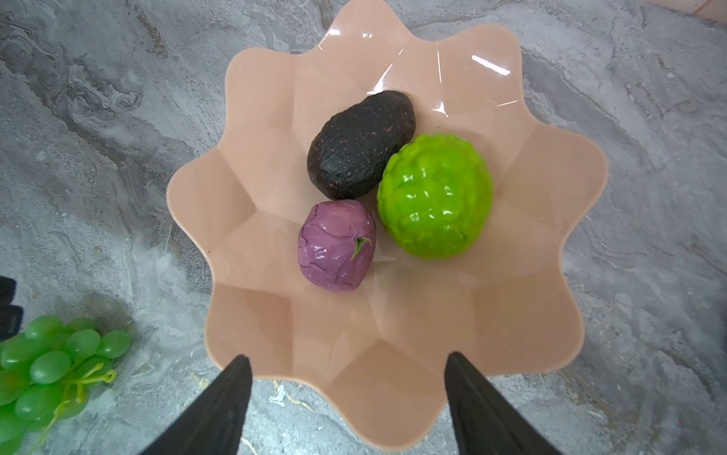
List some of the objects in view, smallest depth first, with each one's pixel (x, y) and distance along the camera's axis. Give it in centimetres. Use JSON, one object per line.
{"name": "green round fruit", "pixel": [435, 195], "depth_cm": 13.7}
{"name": "pink scalloped bowl", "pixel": [378, 351], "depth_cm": 16.0}
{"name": "green round fruit", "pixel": [49, 367], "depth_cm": 16.5}
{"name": "dark avocado", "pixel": [350, 154], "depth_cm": 16.7}
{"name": "green round fruit", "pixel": [74, 408], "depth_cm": 17.5}
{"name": "green round fruit", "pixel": [56, 341], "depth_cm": 17.8}
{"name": "green round fruit", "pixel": [80, 345], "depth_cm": 18.1}
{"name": "green round fruit", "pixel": [91, 363], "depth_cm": 18.4}
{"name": "green round fruit", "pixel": [114, 344], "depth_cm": 19.5}
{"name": "green round fruit", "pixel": [77, 324], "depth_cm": 20.1}

